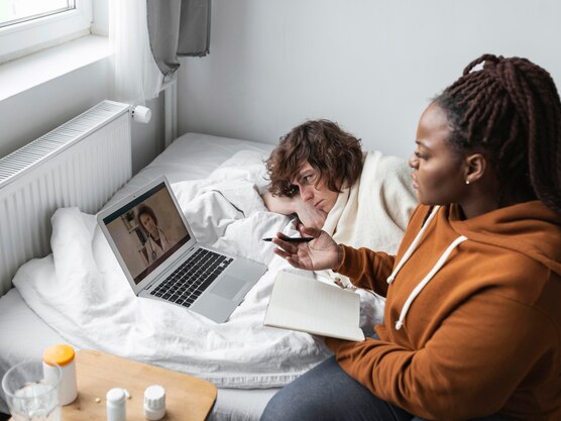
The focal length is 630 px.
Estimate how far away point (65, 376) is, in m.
1.048
